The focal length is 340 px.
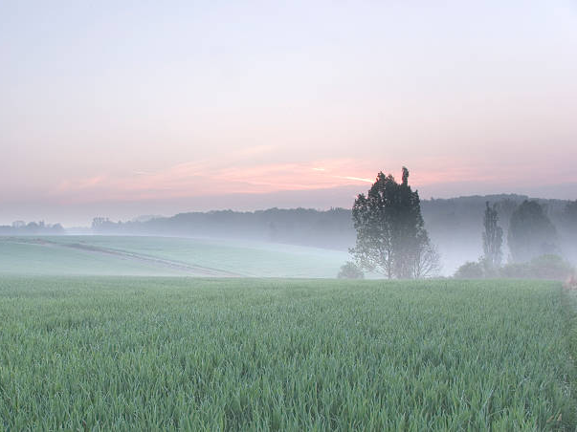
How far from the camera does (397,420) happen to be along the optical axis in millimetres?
2347

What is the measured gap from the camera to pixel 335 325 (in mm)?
5620

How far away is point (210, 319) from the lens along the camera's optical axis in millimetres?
6331

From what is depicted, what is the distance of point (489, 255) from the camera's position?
52.1m

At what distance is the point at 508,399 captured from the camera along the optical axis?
9.46 ft

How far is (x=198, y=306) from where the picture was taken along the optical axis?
835 cm

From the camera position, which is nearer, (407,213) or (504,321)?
(504,321)

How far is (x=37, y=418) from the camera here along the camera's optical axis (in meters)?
2.46

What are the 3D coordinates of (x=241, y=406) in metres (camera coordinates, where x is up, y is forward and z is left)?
(-1.55, 2.73, 0.38)

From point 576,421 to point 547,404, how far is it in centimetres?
25

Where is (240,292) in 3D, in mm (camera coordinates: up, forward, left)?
(-2754, 11963, 1700)

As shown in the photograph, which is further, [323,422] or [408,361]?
[408,361]

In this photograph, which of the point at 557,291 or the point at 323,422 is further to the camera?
the point at 557,291

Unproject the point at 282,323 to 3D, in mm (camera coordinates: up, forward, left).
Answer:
(-1860, 5790, 99)

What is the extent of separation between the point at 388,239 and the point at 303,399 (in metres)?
36.0

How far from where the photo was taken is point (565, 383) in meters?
3.52

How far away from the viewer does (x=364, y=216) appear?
37.7 m

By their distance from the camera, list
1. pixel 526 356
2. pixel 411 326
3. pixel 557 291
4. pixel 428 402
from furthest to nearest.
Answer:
pixel 557 291, pixel 411 326, pixel 526 356, pixel 428 402

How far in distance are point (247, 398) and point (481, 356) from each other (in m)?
2.83

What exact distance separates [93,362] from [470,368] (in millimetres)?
4076

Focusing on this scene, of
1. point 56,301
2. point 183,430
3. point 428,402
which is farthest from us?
point 56,301

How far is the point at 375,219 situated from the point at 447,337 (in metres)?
33.4

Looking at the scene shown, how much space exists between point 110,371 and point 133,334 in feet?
5.47
